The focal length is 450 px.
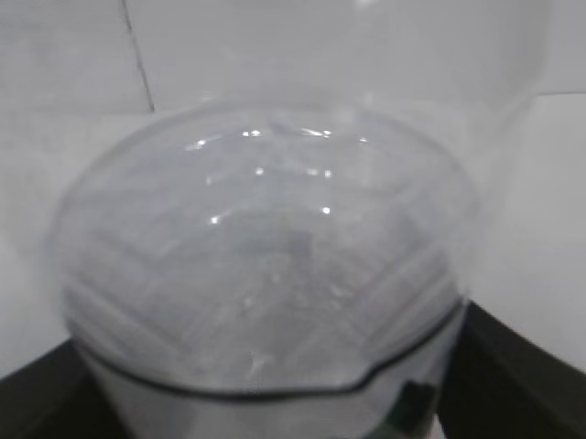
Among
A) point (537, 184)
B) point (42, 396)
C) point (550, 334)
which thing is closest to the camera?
point (42, 396)

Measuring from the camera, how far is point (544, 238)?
257 millimetres

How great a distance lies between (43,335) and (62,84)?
9.18 inches

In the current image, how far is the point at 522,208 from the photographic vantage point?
0.277 meters

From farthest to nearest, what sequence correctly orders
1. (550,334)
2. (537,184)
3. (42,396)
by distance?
(537,184) > (550,334) > (42,396)

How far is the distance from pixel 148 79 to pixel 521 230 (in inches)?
11.92

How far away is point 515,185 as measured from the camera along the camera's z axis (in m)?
0.295

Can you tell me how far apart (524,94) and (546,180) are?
0.373 feet

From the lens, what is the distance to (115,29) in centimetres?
34.7

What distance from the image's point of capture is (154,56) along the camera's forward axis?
36.3 centimetres

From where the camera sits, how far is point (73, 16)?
339 millimetres

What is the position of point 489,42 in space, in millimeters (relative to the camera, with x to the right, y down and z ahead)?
(152, -127, 355)

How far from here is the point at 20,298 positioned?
0.247m

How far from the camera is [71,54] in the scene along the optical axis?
0.360 metres

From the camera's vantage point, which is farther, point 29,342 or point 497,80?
point 497,80

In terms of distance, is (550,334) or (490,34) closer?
(550,334)

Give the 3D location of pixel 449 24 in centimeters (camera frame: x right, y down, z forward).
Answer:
(11.8, -13.8, 34.8)

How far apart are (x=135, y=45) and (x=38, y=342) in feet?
0.768

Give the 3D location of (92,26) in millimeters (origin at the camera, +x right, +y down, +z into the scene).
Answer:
(-154, -135, 344)

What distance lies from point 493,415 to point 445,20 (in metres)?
0.334

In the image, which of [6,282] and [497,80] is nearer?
[6,282]

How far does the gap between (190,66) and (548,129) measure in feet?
0.931

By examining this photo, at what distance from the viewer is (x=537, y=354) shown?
0.078 m
